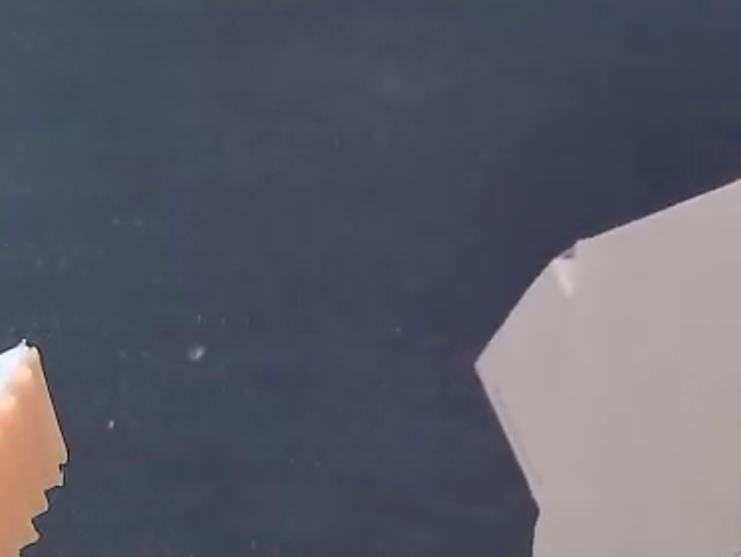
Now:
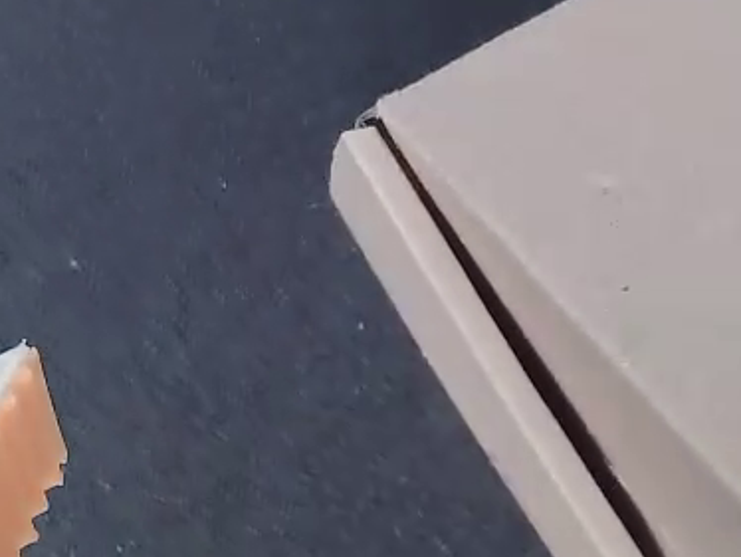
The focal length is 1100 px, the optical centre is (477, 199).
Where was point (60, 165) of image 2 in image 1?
[272, 290]
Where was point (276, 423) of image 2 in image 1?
[412, 524]
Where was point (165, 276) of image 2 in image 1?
[344, 394]
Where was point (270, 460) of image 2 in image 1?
[402, 552]
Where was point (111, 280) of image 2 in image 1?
[299, 387]
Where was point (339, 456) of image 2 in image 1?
out of view
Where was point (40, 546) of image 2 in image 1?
out of view
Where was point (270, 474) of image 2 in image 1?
out of view
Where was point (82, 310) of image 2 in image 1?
[269, 403]
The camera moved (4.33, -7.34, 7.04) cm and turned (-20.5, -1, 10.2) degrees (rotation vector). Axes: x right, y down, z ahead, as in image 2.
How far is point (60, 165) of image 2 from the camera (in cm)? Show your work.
In image 1: (272, 290)
Lens distortion: too large to triangulate
Depth ≈ 26.4 cm
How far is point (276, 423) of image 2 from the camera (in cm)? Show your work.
In image 1: (412, 524)
Lens distortion: too large to triangulate
Depth ≈ 26.4 cm
